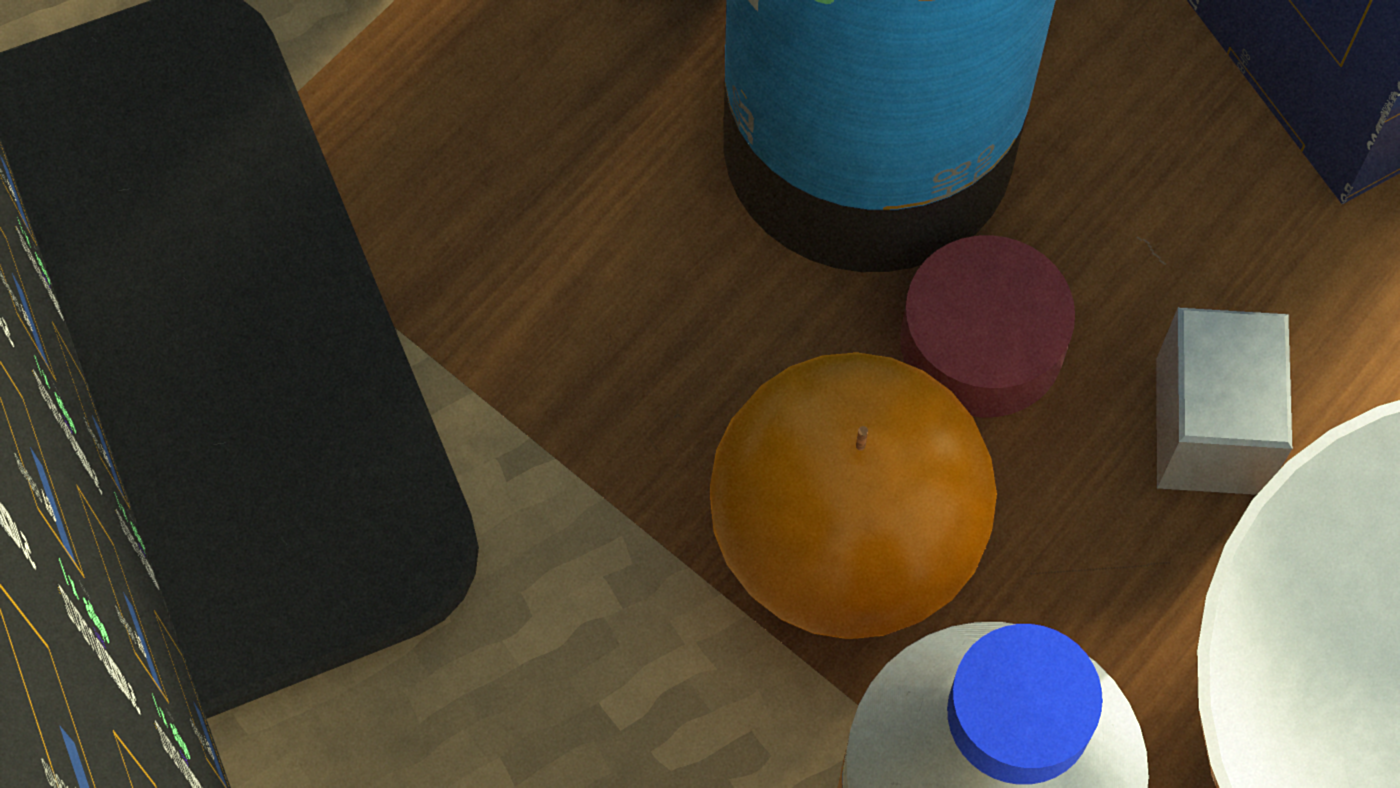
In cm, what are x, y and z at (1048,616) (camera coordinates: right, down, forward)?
(9.7, 6.2, 69.6)

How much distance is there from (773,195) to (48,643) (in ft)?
1.301

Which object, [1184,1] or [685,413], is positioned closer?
[685,413]

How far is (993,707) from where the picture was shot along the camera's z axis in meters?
0.501

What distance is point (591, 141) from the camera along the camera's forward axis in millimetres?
755

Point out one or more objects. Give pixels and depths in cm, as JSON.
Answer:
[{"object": "block", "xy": [1223, 401], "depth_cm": 68.1}]

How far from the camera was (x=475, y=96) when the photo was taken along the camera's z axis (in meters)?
0.761

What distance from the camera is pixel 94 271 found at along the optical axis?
0.727 metres

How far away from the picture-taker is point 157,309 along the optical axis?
2.368ft

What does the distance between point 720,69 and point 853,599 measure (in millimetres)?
197

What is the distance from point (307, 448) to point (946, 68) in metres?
0.211

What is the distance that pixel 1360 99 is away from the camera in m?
0.707

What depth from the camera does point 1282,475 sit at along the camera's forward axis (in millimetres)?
645

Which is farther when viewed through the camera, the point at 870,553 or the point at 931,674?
the point at 870,553

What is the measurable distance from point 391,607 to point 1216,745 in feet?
0.737

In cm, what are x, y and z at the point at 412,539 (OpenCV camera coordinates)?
(-8.0, 4.0, 69.4)

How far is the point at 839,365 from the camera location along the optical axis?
0.659 metres

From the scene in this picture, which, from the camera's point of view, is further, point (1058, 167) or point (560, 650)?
point (1058, 167)
